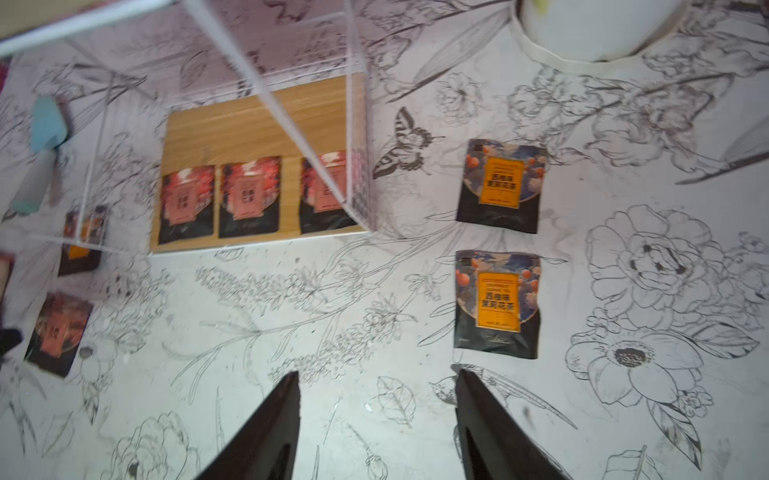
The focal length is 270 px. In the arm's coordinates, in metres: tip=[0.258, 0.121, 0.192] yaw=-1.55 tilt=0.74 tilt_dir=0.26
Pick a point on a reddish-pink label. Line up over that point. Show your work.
Reddish-pink label: pixel (246, 194)
Where the gripper would land: (418, 337)
Error right in the image ≈ -0.198 m
Error up in the image ≈ 0.150 m
Image right, in the arm's axes = (cos(yaw), sin(yaw)) = (cos(-1.55), sin(-1.55)) = (0.021, -1.000)
Image up, in the arm's axes = (-sin(yaw), cos(yaw)) = (1.000, 0.021)
Move = error right * image right + error up * image up = -0.198 * (0.021, -1.000) + 0.150 * (1.000, 0.021) = (0.146, 0.201) m
Target = tip + move = (0.258, 0.121) + (0.146, 0.201) = (0.404, 0.322) m
Length of the move = sqrt(0.146^2 + 0.201^2) = 0.248 m
Already lined up (within 0.02 m)? 0.248 >= 0.02, so no
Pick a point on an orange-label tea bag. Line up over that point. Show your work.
Orange-label tea bag: pixel (498, 285)
Where the gripper would land: (418, 337)
Error right in the image ≈ 0.078 m
Error up in the image ≈ 0.046 m
Image right, in the arm's axes = (cos(yaw), sin(yaw)) = (cos(-1.55), sin(-1.55)) = (0.021, -1.000)
Image up, in the arm's axes = (-sin(yaw), cos(yaw)) = (1.000, 0.021)
Move = error right * image right + error up * image up = 0.078 * (0.021, -1.000) + 0.046 * (1.000, 0.021) = (0.048, -0.077) m
Target = tip + move = (0.258, 0.121) + (0.048, -0.077) = (0.306, 0.044) m
Length of the move = sqrt(0.048^2 + (-0.077)^2) = 0.091 m
Already lined up (within 0.02 m)? 0.091 >= 0.02, so no
